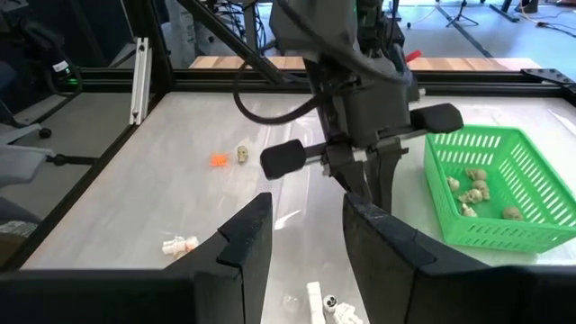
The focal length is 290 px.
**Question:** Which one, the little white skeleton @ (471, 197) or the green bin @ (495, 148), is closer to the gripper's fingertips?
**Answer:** the little white skeleton

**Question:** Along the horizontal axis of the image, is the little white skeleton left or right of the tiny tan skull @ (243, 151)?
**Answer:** right

